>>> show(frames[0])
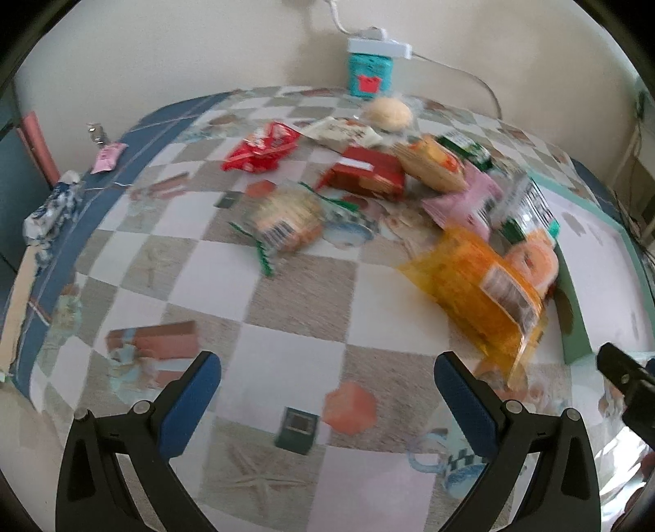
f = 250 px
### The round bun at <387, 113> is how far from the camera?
approx. 26.5cm

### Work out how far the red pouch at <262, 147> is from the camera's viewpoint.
approx. 20.6cm

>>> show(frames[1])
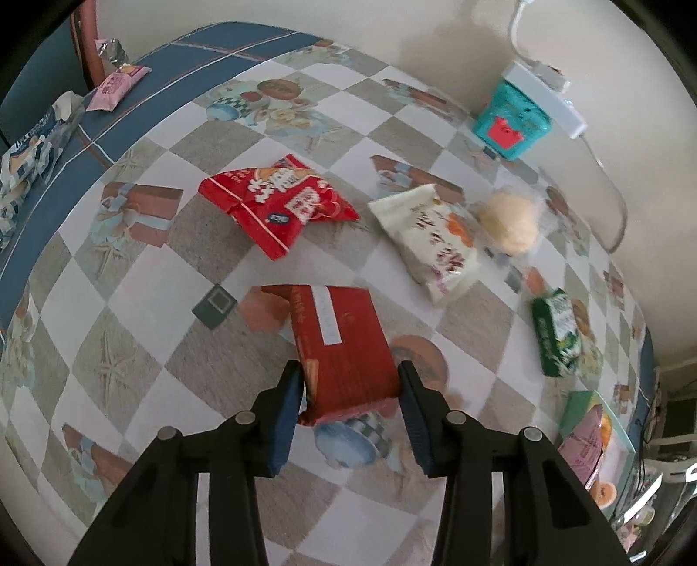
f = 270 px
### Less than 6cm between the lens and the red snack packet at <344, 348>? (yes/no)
no

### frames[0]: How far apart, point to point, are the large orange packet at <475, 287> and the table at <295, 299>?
approx. 11.2cm

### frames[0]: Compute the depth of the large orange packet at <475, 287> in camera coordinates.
approx. 12.3cm

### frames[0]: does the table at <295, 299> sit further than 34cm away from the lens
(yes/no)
no

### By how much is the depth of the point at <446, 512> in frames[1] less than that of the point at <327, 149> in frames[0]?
21.7cm

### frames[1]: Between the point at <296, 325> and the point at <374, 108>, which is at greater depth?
the point at <374, 108>

